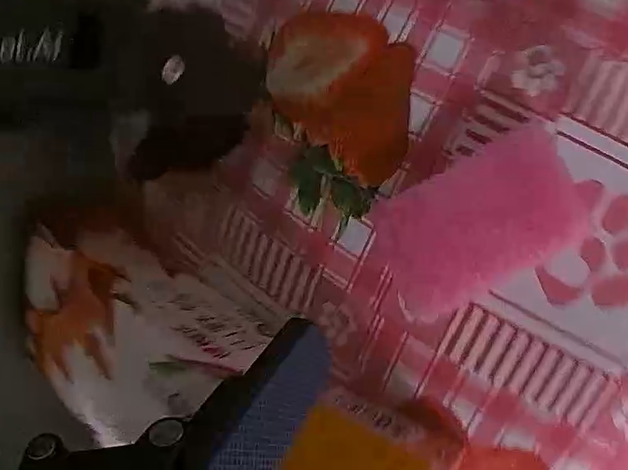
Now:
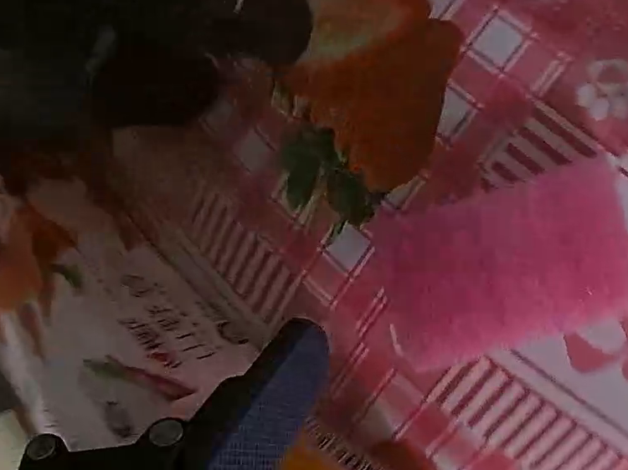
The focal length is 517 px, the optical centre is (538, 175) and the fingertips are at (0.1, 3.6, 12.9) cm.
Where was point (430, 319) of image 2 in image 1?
[427, 282]
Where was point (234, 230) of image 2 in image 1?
[260, 242]
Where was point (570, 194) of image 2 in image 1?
[519, 158]
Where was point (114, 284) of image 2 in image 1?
[165, 303]
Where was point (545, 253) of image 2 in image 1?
[505, 210]
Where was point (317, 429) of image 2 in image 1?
[348, 400]
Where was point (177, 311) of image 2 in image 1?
[221, 318]
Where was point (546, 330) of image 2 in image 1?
[517, 274]
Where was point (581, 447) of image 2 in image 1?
[572, 375]
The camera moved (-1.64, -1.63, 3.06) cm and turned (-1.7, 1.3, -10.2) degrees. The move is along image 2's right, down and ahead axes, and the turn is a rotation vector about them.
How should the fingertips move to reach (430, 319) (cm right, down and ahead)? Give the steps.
Same point in image 1: (427, 282)
Lens distortion: small
Corrected for the turn = (427, 282) rotated by (1.7, -1.3, 10.2) degrees = (399, 244)
Shift in y = 244 - 319 = -75 px
Pixels from centre = 244 - 175 = 69 px
Depth = (focal length * move down - pixels from centre * move ahead) / shift = (517 * (-1.63) - 69 * 3.06) / (-75) = (-842.71 - 211.14) / (-75) = -1053.85 / (-75) = 14.1 cm
Right of the camera ~ -3.0 cm
Down from the camera ~ 4.1 cm
From the fingertips = (right, down, depth) - fingertips = (-3.0, 4.1, 14.1) - (0.1, 3.6, 12.9) = (-3.1, 0.5, 1.2) cm
Would the fingertips close on that exact spot? maybe
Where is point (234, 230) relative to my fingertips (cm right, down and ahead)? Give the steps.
Same point in image 1: (260, 242)
Lens distortion: too large to triangulate
Estimated depth ~ 15.1 cm
Right of the camera ~ -10.2 cm
Down from the camera ~ 1.8 cm
From the fingertips = (right, down, depth) - fingertips = (-10.2, 1.8, 15.1) - (0.1, 3.6, 12.9) = (-10.3, -1.8, 2.2) cm
Would the fingertips close on that exact spot? no
